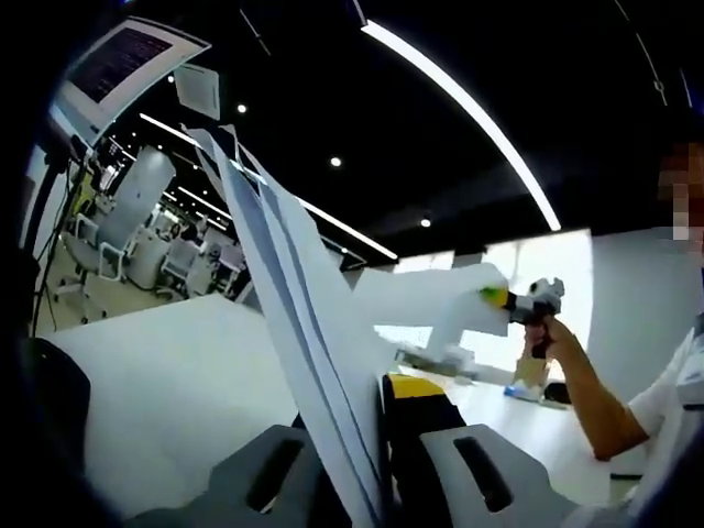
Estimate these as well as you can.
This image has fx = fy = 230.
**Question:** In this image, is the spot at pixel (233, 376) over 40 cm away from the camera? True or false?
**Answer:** False.

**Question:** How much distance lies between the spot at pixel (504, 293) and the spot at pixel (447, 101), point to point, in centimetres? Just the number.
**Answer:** 224.4

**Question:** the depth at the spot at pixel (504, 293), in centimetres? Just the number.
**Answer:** 35.7

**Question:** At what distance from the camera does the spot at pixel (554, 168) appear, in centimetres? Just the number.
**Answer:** 182.7

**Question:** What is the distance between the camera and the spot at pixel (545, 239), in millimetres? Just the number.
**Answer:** 2528

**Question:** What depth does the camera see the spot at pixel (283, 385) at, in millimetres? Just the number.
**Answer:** 294

